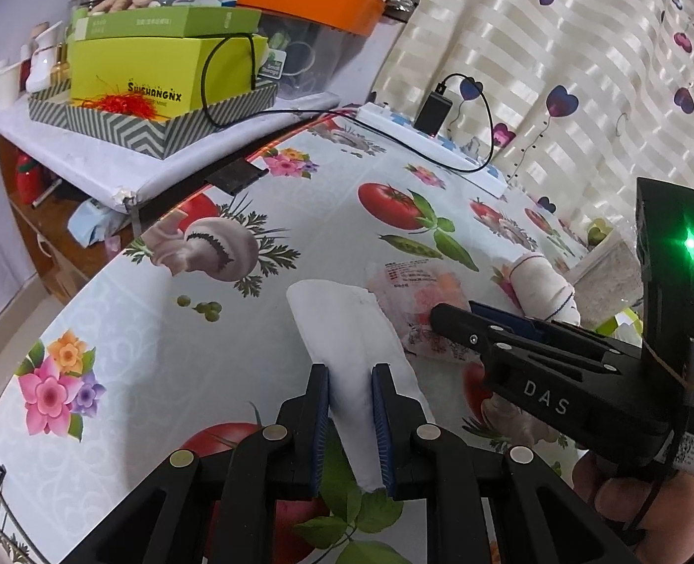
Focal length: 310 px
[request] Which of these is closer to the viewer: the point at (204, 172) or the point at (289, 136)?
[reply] The point at (204, 172) is the nearer one.
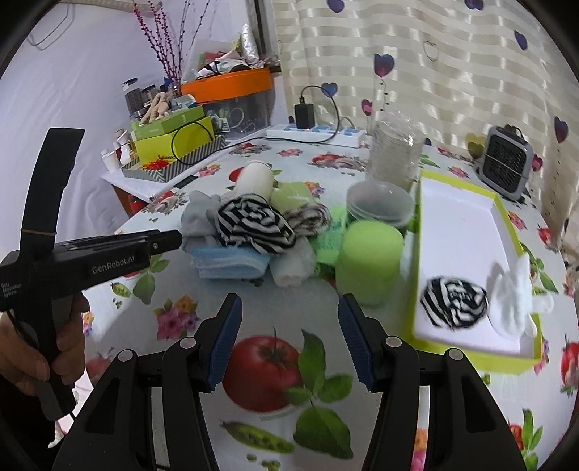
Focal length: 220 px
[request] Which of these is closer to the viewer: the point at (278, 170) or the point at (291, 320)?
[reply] The point at (291, 320) is the nearer one.
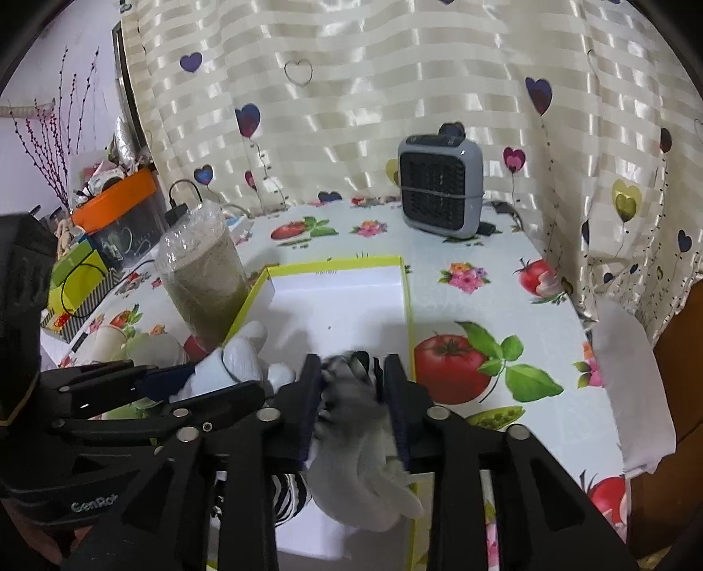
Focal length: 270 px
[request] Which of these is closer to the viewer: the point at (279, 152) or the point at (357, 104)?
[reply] The point at (357, 104) is the nearer one.
